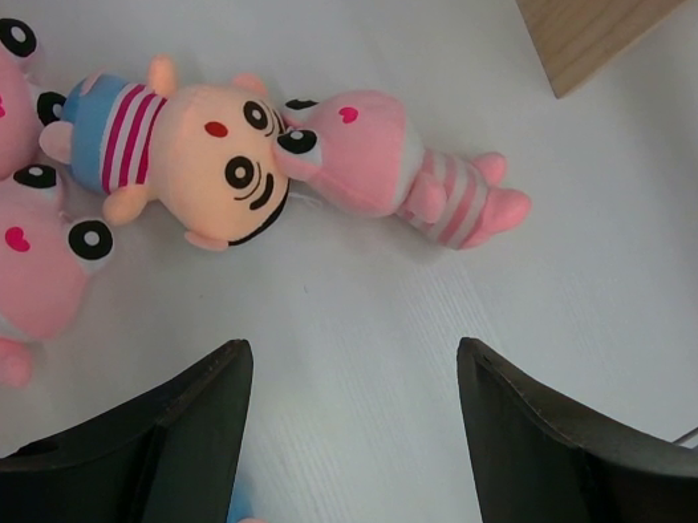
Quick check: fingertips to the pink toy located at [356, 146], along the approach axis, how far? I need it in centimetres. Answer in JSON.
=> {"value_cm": 22.8}
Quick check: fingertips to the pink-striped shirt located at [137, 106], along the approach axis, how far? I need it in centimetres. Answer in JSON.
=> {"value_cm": 25.1}
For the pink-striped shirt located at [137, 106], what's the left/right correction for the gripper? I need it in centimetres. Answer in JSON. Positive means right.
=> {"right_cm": -15.4}
